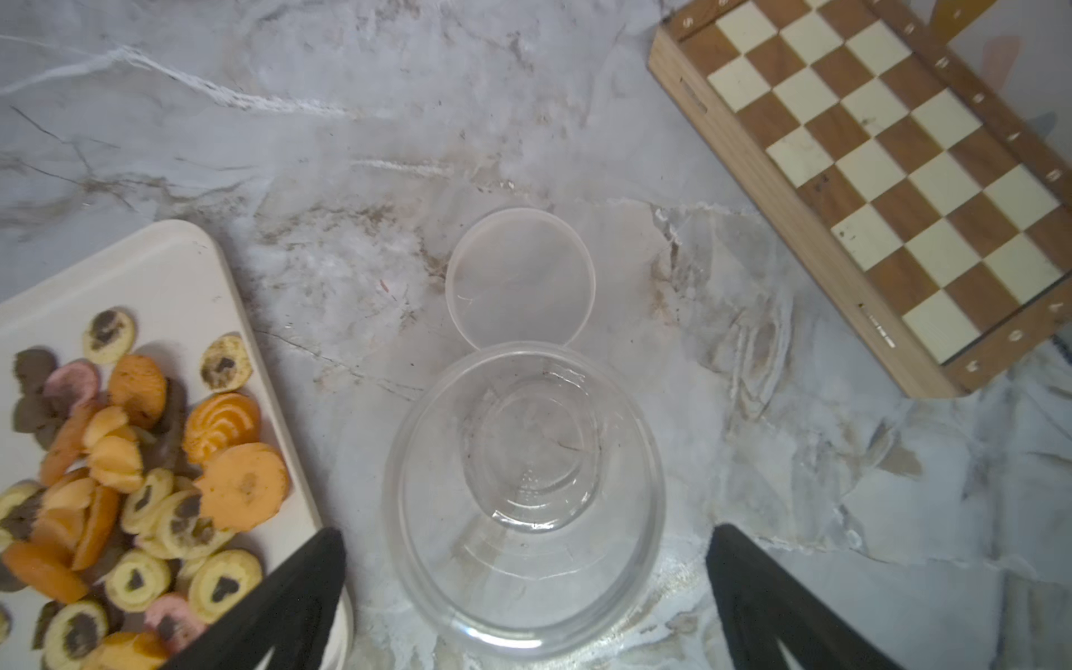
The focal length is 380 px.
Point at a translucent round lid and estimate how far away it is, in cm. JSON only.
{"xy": [519, 271], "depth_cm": 21.7}
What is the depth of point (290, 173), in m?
0.245
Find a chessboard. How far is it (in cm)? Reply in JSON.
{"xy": [910, 177], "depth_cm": 19.1}
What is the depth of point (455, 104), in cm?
24.8
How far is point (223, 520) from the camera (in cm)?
18.8
